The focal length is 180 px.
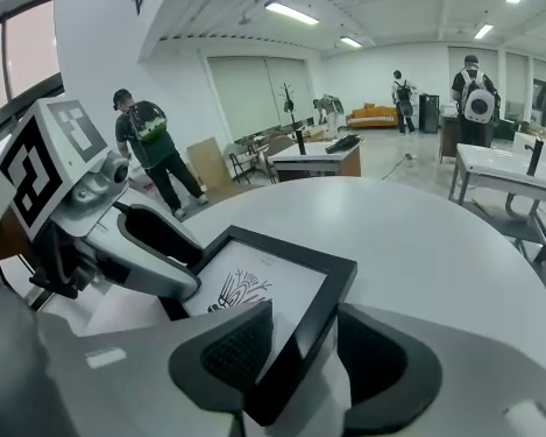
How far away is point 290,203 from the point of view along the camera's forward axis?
275mm

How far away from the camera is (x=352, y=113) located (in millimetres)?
4708

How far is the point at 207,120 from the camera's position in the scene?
2.983 meters

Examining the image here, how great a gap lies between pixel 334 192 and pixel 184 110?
338.0cm

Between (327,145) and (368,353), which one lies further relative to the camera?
(327,145)

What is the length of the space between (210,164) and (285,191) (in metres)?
3.244

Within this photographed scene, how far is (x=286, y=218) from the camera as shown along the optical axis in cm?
24.5

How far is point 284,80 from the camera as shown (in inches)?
155.87

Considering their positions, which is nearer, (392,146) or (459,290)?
(459,290)

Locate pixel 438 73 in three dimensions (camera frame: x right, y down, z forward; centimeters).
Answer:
(407.0, -380.3, 249.2)

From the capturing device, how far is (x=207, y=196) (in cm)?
298.8

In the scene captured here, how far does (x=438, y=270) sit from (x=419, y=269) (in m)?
0.017

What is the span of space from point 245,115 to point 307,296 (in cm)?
420.6

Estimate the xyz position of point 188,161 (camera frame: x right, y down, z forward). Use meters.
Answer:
(-1.505, -0.978, 2.934)

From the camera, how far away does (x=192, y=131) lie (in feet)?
9.323

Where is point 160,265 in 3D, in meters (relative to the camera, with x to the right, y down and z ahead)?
(-0.095, 0.038, 0.136)

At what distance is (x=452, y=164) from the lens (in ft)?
5.878

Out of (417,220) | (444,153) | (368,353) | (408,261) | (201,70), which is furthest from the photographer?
(201,70)

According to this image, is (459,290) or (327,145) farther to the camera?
(327,145)

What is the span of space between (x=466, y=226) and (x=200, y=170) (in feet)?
11.274

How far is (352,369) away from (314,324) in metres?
0.036

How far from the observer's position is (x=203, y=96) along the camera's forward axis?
2763 millimetres

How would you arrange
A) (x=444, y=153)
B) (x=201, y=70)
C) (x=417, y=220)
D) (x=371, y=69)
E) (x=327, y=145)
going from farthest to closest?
1. (x=371, y=69)
2. (x=201, y=70)
3. (x=444, y=153)
4. (x=327, y=145)
5. (x=417, y=220)
